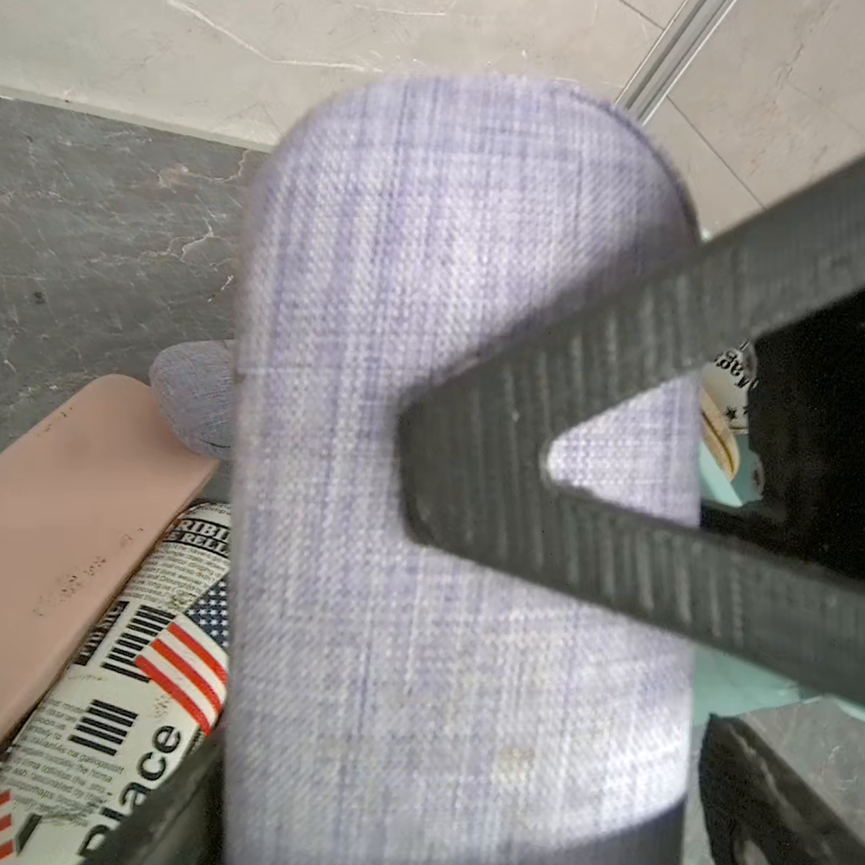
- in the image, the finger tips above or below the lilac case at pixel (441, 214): below
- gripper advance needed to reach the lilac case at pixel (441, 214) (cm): 0.5
